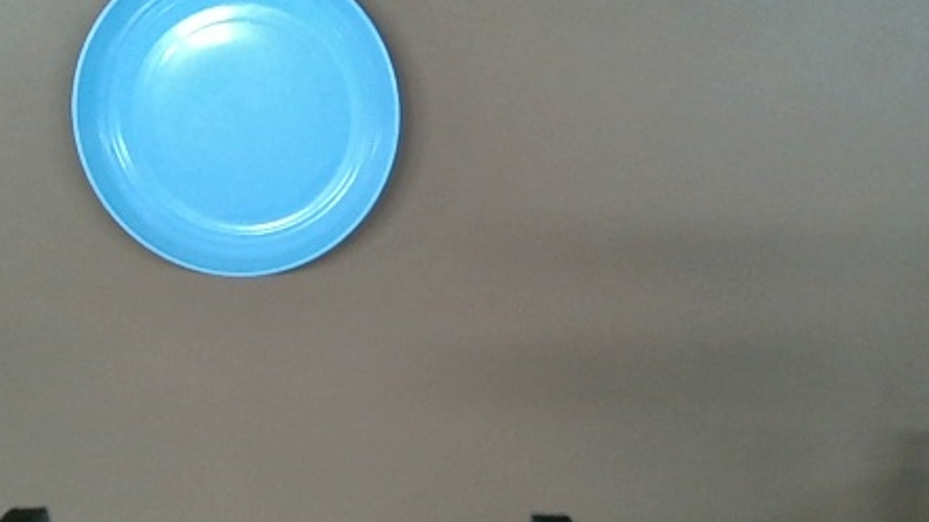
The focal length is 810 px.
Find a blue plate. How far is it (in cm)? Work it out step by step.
Position in the image: (235, 114)
Endpoints: (74, 112), (399, 112)
Apparent span = 399 - 74 = 325 px
Actual span: about 20.0 cm
Distance from the camera = focal length * actual span / apparent span = 810 * 20.0 / 325 = 49.8 cm
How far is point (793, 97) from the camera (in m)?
0.51
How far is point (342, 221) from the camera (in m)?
0.51
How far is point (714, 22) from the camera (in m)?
0.50
